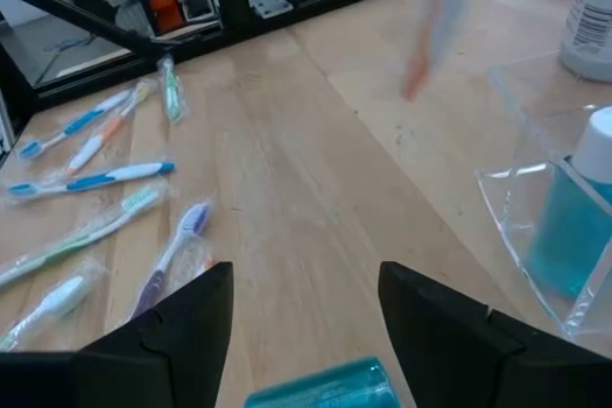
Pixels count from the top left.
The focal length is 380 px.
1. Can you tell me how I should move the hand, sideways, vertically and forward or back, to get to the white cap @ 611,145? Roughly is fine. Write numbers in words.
right four inches / up one inch / forward one inch
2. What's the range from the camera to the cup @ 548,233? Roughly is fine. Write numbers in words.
seven inches
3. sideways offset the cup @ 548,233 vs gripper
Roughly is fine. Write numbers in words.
right five inches
